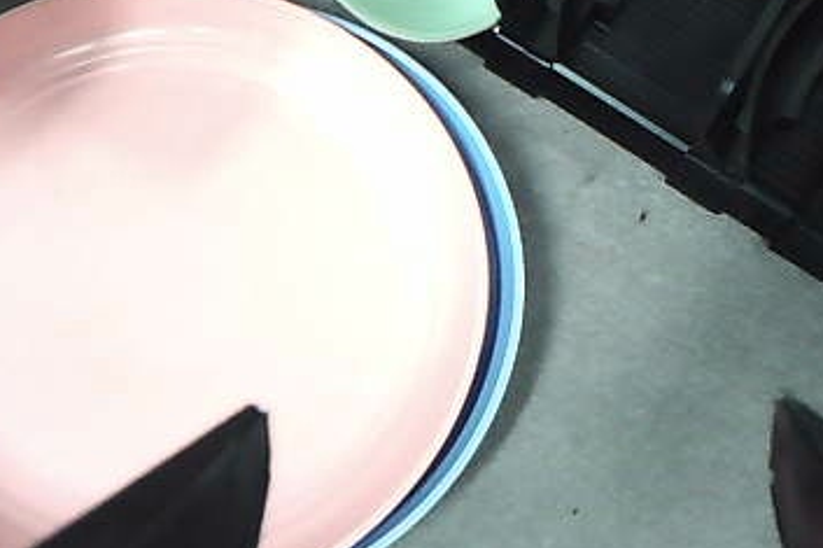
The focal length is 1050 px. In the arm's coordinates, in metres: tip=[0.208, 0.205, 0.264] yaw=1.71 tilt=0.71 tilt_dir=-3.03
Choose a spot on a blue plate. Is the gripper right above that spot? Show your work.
Blue plate: at (504, 234)
Spot straight below the gripper: (495, 514)
Error right in the image ≈ 0.001 m
Error up in the image ≈ 0.092 m
Image right, in the arm's axes = (cos(yaw), sin(yaw)) = (cos(1.71), sin(1.71)) = (-0.139, 0.990)
Image up, in the arm's axes = (-sin(yaw), cos(yaw)) = (-0.990, -0.139)
Move = error right × image right + error up × image up = 0.001 × (-0.139, 0.990) + 0.092 × (-0.990, -0.139) = (-0.091, -0.012) m
New position = tip + move = (0.208, 0.205) + (-0.091, -0.012) = (0.117, 0.193) m
Length of the move = √((-0.091)² + (-0.012)²) = 0.092 m
Lined up (within 0.02 m)? 0.092 ≥ 0.02, so no
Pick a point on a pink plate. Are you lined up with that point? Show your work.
Pink plate: at (199, 211)
Spot straight below the gripper: (495, 514)
Error right in the image ≈ -0.106 m
Error up in the image ≈ 0.100 m
Image right, in the arm's axes = (cos(yaw), sin(yaw)) = (cos(1.71), sin(1.71)) = (-0.139, 0.990)
Image up, in the arm's axes = (-sin(yaw), cos(yaw)) = (-0.990, -0.139)
Move = error right × image right + error up × image up = -0.106 × (-0.139, 0.990) + 0.100 × (-0.990, -0.139) = (-0.084, -0.119) m
New position = tip + move = (0.208, 0.205) + (-0.084, -0.119) = (0.124, 0.086) m
Length of the move = √((-0.084)² + (-0.119)²) = 0.146 m
Lined up (within 0.02 m)? 0.146 ≥ 0.02, so no
